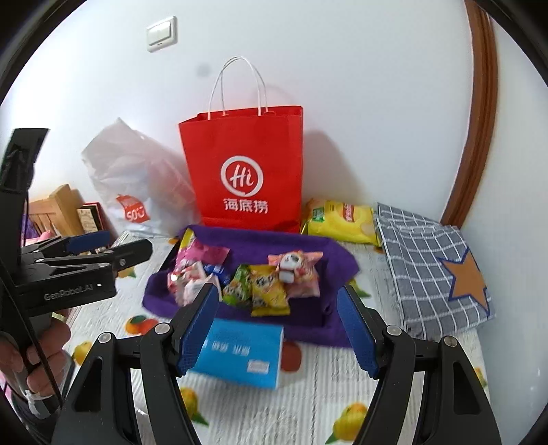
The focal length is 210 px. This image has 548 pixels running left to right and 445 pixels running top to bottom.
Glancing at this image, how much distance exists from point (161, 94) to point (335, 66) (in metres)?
0.42

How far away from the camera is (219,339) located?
0.24m

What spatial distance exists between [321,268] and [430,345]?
0.33m

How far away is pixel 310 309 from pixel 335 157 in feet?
1.12

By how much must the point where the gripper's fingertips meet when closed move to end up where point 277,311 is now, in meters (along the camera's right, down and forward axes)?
(-0.002, 0.084, 0.178)

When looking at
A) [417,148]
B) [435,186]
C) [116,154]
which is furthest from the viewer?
[435,186]

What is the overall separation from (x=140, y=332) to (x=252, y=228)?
318mm

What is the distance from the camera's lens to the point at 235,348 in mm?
233

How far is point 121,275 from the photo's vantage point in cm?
38.8

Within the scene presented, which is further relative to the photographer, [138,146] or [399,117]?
[399,117]

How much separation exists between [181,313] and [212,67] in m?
0.49

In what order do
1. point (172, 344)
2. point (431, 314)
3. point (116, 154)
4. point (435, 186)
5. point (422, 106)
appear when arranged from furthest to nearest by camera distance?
point (435, 186), point (422, 106), point (116, 154), point (431, 314), point (172, 344)

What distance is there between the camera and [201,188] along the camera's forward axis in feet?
1.35

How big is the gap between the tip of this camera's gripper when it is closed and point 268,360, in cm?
15.1

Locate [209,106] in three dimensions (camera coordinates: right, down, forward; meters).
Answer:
(-0.154, -0.286, 0.397)

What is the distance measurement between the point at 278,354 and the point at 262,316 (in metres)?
0.10

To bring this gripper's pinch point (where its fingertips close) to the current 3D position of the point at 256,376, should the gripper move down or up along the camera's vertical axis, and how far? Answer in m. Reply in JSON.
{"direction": "down", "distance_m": 0.134}

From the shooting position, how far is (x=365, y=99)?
36.3 centimetres

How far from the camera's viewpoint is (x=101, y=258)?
9.9 cm

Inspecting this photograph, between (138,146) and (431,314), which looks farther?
(138,146)

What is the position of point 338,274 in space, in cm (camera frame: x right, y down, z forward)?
(10.9, 7.5, 36.4)

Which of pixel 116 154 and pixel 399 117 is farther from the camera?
pixel 399 117

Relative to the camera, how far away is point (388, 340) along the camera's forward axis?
0.07 m

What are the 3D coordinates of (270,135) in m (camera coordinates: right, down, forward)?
(-0.012, -0.158, 0.315)

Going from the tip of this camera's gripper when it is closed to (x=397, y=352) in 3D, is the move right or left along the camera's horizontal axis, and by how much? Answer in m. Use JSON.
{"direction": "right", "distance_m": 0.043}

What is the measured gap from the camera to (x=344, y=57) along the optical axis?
12.21 inches

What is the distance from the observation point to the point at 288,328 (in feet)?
0.91
